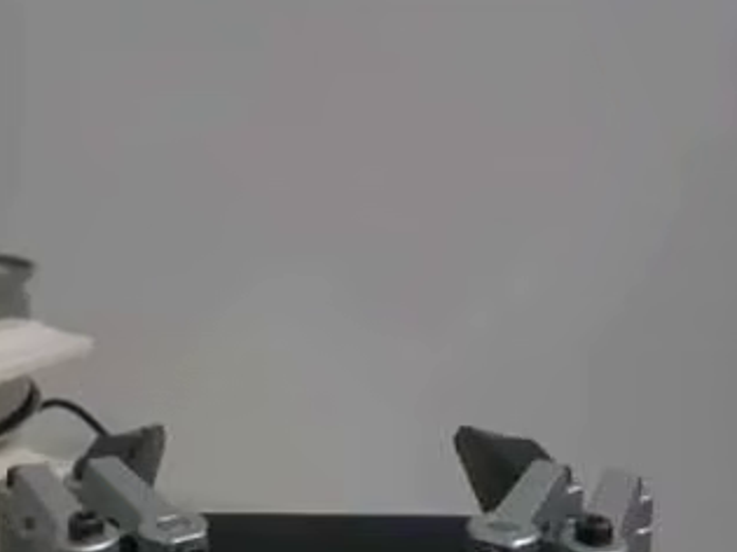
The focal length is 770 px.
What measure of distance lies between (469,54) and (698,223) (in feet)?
0.653

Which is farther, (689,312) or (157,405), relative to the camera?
(157,405)

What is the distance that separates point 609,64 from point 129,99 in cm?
37.9

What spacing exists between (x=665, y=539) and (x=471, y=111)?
1.106ft

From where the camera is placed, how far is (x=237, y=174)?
0.620 m

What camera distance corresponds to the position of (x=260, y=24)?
60.7cm

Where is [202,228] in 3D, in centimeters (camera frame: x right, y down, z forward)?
(-14.0, -4.0, 62.9)

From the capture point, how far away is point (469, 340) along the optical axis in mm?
592

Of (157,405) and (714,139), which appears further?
(157,405)

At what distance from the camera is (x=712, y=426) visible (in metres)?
0.561

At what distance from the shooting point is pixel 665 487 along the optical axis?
57.3 cm

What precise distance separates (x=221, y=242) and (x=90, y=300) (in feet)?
0.439

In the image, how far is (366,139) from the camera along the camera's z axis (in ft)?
1.963

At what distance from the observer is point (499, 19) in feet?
1.873

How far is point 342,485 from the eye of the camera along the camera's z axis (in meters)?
0.619

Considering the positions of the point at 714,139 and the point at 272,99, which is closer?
the point at 714,139

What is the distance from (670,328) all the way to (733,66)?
182 mm

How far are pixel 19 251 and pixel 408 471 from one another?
390 mm

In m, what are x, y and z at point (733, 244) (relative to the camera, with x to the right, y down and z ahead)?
(0.244, -0.022, 0.550)

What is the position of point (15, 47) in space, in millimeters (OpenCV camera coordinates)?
(-316, -204, 646)

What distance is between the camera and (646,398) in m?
0.569
